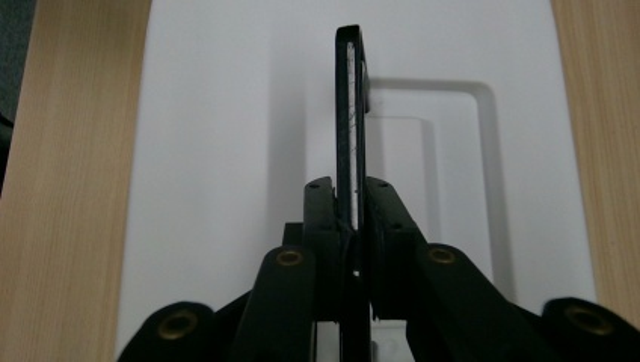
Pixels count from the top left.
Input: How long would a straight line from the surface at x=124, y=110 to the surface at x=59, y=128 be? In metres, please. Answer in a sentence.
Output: The actual distance between the surface at x=124, y=110 and the surface at x=59, y=128 is close to 0.053 meters.
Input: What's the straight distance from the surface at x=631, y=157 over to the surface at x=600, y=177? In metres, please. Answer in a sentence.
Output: distance from the surface at x=631, y=157 to the surface at x=600, y=177 is roughly 0.039 meters
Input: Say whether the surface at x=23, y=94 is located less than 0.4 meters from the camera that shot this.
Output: yes
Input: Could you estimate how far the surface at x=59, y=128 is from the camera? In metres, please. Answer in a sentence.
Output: The camera depth at the surface at x=59, y=128 is 0.271 meters.
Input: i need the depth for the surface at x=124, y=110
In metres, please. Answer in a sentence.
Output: The surface at x=124, y=110 has a depth from the camera of 0.278 meters.
